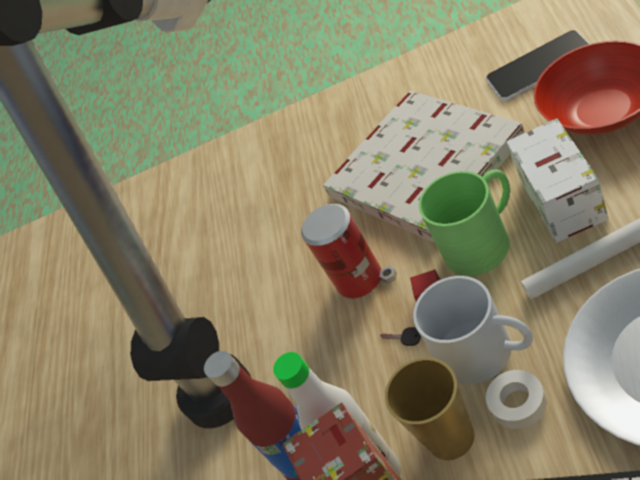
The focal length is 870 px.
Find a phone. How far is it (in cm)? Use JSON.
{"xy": [531, 66], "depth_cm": 127.6}
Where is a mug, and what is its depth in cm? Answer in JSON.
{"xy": [459, 317], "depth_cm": 103.4}
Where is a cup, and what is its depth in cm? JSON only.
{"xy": [426, 399], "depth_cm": 94.8}
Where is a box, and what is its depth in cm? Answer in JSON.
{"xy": [558, 180], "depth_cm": 102.7}
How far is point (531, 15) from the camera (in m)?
1.36
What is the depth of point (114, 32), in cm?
405.7
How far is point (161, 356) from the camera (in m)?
1.02
